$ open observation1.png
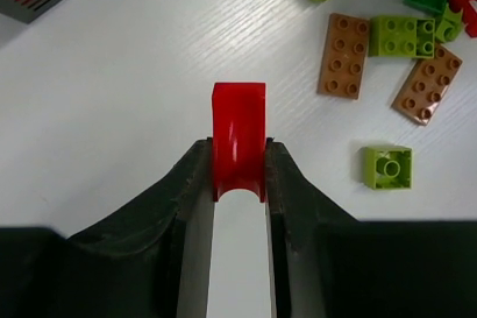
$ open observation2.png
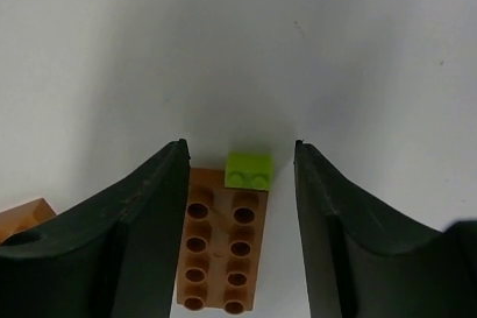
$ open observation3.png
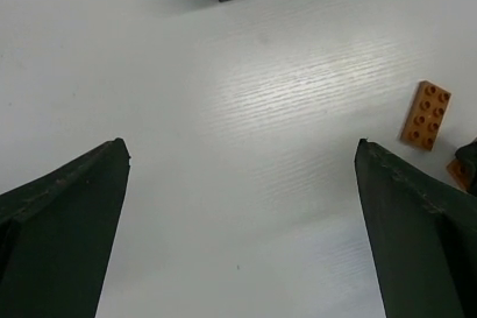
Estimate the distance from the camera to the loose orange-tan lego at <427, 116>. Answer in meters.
0.448

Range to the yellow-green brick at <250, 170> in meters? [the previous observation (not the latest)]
0.155

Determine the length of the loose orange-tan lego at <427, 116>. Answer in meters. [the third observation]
0.065

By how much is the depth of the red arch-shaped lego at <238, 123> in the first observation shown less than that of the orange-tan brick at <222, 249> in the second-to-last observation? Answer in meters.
0.035

